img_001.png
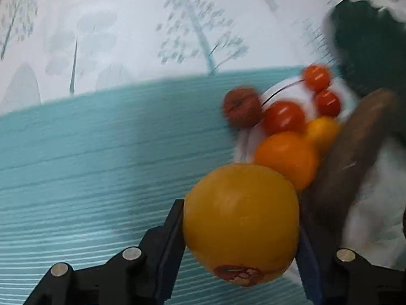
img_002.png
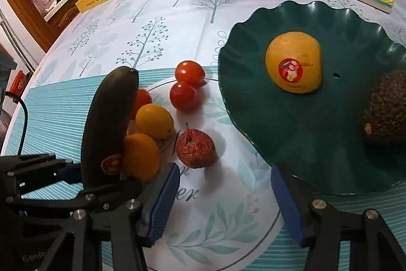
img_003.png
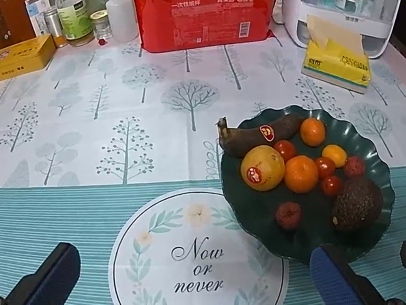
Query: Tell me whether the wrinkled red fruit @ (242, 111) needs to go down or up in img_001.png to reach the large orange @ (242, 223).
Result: down
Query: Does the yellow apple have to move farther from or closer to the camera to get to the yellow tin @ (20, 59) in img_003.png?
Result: farther
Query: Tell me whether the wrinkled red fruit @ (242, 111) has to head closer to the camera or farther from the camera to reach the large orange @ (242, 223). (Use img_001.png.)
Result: closer
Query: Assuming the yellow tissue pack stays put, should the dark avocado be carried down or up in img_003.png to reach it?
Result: up
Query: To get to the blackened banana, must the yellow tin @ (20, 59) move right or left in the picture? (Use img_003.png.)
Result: right
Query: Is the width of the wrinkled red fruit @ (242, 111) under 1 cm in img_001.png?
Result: no
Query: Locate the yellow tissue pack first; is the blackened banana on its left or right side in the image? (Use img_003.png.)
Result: left
